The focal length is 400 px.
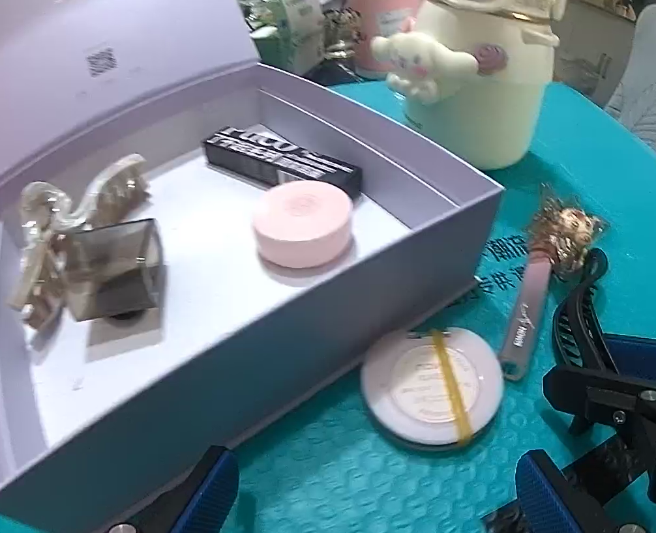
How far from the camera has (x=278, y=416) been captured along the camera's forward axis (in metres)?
0.14

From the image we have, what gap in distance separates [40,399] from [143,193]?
0.482 feet

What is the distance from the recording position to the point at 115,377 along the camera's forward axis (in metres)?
0.16

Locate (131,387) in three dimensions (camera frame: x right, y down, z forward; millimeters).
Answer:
(-87, 48, 153)

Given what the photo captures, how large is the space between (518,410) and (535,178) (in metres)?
0.19

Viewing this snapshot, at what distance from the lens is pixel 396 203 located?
0.21 m

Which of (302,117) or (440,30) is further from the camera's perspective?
(302,117)

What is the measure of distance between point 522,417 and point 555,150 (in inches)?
10.09

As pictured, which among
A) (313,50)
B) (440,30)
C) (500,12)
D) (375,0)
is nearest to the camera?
(500,12)

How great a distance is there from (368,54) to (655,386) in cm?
41.8

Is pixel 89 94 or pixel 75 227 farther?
pixel 89 94

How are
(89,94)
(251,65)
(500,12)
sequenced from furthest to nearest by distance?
1. (251,65)
2. (89,94)
3. (500,12)

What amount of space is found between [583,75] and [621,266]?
82.06 inches

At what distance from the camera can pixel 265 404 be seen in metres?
0.13

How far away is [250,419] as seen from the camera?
0.13 m

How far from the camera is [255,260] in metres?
0.20

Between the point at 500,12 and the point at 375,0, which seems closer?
the point at 500,12

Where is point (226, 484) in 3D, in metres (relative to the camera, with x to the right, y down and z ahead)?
(-0.030, 0.060, 0.098)

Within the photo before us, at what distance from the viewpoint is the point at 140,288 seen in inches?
6.42

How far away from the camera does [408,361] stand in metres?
0.15

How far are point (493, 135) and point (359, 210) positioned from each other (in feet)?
0.34

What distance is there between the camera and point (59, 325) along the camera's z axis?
0.18 m

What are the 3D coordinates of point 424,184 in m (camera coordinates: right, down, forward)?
(0.046, -0.041, 0.190)
